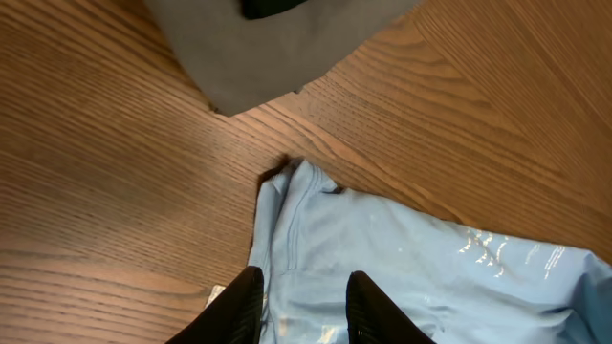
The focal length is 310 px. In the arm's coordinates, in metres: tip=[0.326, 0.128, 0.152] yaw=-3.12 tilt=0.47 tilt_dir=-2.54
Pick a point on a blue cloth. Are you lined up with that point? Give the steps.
Blue cloth: at (485, 287)
Spot straight below the gripper: (224, 175)
Gap right in the image ≈ 0.324 m
Gap up in the image ≈ -0.172 m
Image right, in the arm's axes = (cos(yaw), sin(yaw)) = (cos(-3.12), sin(-3.12)) = (-1.000, -0.022)
Image up, in the arm's axes = (-sin(yaw), cos(yaw)) = (0.022, -1.000)
Move = gap right × image right + gap up × image up = 0.324 × (-1.000, -0.022) + (-0.172) × (0.022, -1.000) = (-0.328, 0.165) m
Goal = tip + move = (0.326, 0.128) + (-0.328, 0.165) = (-0.002, 0.293) m
Length of the move = √((-0.328)² + 0.165²) = 0.367 m
Lined up (within 0.02 m)? 0.367 ≥ 0.02, so no
